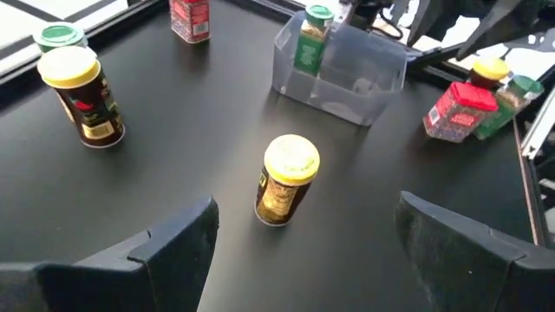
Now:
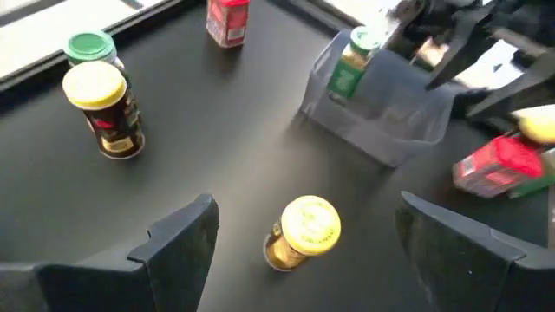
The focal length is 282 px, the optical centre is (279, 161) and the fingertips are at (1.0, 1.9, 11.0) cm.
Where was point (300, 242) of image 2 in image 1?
[285, 174]
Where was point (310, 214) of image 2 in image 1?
[289, 150]
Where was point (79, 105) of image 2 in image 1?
[57, 84]
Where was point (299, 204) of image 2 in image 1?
[278, 142]
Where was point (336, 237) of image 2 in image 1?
[316, 164]
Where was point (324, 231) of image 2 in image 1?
[305, 160]
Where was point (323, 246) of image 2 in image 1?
[308, 173]
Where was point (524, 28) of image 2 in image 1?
out of view
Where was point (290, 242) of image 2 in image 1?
[275, 177]
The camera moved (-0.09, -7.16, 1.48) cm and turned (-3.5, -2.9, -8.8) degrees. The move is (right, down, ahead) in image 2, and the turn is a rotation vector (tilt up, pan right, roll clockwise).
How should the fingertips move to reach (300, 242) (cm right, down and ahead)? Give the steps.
In image 1: (285, 174)
Lens distortion: small
With the camera's turn undone = (285, 174) rotated by (3.5, 2.9, 8.8) degrees = (298, 159)
Disparity in y = 159 - 242 = -83 px
Pixels from centre = 159 - 161 = -2 px
Depth = (focal length × move down - pixels from centre × move ahead) / disparity = (282 × (-7.16) - (-2) × 1.48) / (-83) = (-2019.12 - (-2.96)) / (-83) = -2016.16 / (-83) = 24.3 cm
Right of the camera = (x - centre x) × depth / focal length = (300 - 279) × 24.3 / 282 = 1.8 cm
Down from the camera = (y - centre y) × depth / focal length = (242 - 161) × 24.3 / 282 = 7.0 cm
From the fingertips = (right, down, depth) - fingertips = (1.8, 7.0, 24.3) - (1.0, 1.9, 11.0) = (0.8, 5.1, 13.3) cm
Between the fingers? no
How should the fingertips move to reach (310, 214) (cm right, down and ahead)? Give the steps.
In image 1: (289, 150)
Lens distortion: small
With the camera's turn undone = (289, 150) rotated by (3.5, 2.9, 8.8) degrees = (306, 135)
Disparity in y = 135 - 214 = -79 px
Pixels from centre = 135 - 161 = -26 px
Depth = (focal length × move down - pixels from centre × move ahead) / disparity = (282 × (-7.16) - (-26) × 1.48) / (-79) = (-2019.12 - (-38.48)) / (-79) = -1980.64 / (-79) = 25.1 cm
Right of the camera = (x - centre x) × depth / focal length = (310 - 279) × 25.1 / 282 = 2.8 cm
Down from the camera = (y - centre y) × depth / focal length = (214 - 161) × 25.1 / 282 = 4.7 cm
From the fingertips = (right, down, depth) - fingertips = (2.8, 4.7, 25.1) - (1.0, 1.9, 11.0) = (1.8, 2.8, 14.1) cm
Between the fingers? no
